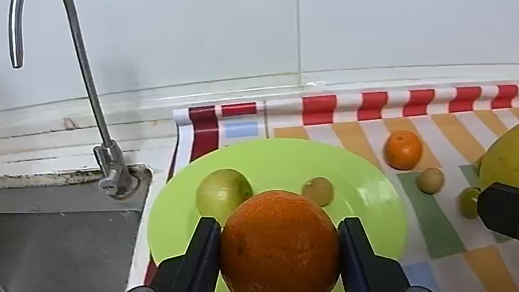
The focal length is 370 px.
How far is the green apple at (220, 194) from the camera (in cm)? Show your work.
Physical size ~ 4.8 cm
Opposite edges: (201, 215), (241, 173)
Size in the image = sqrt((241 - 201)**2 + (215 - 173)**2) = 58 px
Depth = focal length * physical size / size in the image = 370 * 4.8 / 58 = 30.6 cm
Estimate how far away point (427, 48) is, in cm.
44.3
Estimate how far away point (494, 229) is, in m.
0.12
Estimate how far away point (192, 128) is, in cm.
44.9
